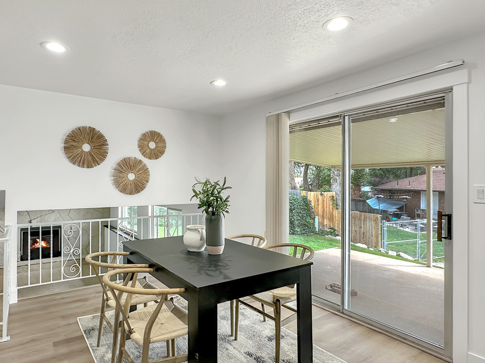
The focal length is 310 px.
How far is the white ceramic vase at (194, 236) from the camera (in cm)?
235.2
